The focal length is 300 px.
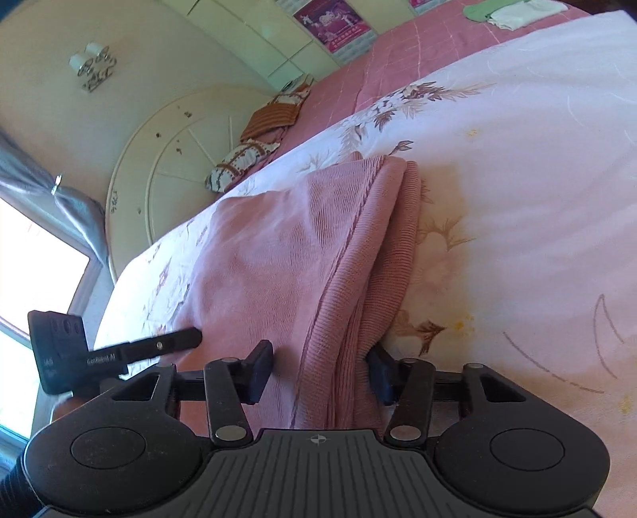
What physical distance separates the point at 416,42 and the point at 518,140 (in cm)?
122.2

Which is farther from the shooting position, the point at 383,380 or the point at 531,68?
the point at 531,68

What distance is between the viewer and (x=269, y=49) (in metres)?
1.843

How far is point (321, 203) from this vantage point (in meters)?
0.165

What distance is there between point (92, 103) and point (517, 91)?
6.226ft

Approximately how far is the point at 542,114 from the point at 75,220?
4.960 ft

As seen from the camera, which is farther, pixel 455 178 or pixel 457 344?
pixel 455 178

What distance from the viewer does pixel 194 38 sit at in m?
1.607

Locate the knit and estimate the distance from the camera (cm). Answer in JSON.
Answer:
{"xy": [287, 254], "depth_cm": 16.6}

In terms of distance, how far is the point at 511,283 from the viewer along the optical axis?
11.0 cm

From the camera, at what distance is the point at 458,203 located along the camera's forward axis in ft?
0.488

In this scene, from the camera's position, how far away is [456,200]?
151mm

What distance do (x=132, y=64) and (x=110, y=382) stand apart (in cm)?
207.0

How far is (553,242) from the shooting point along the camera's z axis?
100 millimetres

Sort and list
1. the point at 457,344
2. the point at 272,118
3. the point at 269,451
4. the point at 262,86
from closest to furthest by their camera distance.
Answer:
1. the point at 269,451
2. the point at 457,344
3. the point at 272,118
4. the point at 262,86

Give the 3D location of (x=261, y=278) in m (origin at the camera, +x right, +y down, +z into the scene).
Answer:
(-0.033, 0.001, 0.172)

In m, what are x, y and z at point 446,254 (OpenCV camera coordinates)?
(0.065, -0.011, 0.142)

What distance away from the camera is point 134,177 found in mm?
1240
